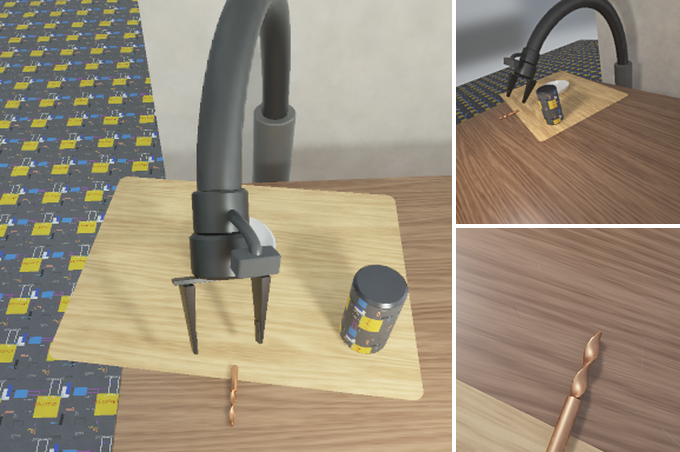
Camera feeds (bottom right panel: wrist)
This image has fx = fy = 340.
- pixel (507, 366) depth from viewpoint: 190 millimeters
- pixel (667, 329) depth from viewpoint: 223 millimeters
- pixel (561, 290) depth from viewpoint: 218 millimeters
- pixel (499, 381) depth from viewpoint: 186 millimeters
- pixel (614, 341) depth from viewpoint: 211 millimeters
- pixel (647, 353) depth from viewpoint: 212 millimeters
